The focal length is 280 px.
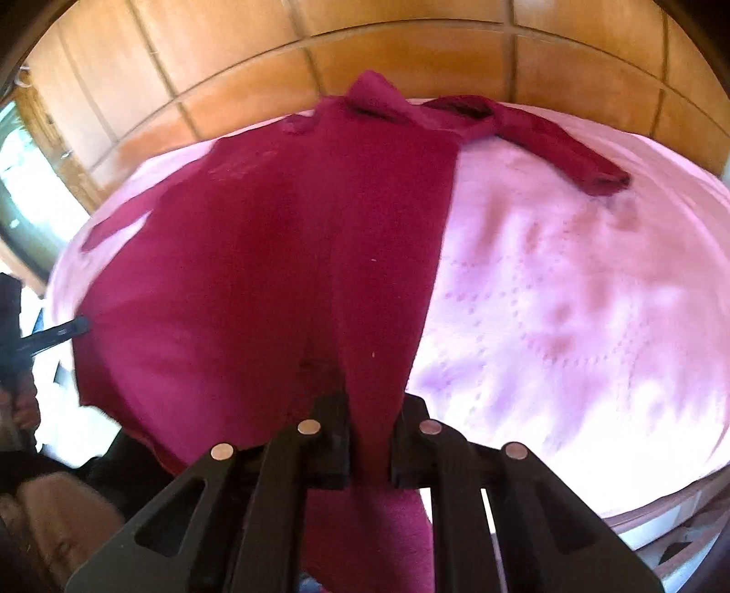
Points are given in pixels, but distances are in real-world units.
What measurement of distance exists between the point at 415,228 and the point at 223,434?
15.3 centimetres

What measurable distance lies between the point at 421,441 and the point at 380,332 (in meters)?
0.06

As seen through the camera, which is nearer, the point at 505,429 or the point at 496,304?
the point at 505,429

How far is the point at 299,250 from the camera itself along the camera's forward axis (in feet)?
0.56

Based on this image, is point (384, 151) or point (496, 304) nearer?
point (496, 304)

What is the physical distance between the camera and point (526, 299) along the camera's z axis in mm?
143

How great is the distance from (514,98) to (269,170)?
1.550 feet

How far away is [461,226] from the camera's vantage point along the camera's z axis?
174 millimetres

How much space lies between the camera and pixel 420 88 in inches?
15.88

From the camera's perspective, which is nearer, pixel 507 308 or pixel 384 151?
pixel 507 308

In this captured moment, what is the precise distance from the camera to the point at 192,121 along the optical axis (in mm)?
508

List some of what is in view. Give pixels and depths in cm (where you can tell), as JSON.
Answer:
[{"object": "panelling", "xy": [411, 50]}, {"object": "bedspread", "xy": [570, 297], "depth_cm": 13.6}]

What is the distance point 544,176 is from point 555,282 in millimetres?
116

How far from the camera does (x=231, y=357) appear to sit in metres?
0.14

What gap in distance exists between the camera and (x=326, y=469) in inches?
2.48

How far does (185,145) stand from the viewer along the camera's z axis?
579 millimetres

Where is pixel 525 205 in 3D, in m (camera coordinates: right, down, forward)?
(0.120, -0.074, 0.174)

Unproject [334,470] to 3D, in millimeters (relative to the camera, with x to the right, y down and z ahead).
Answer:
(-8, 43, 63)
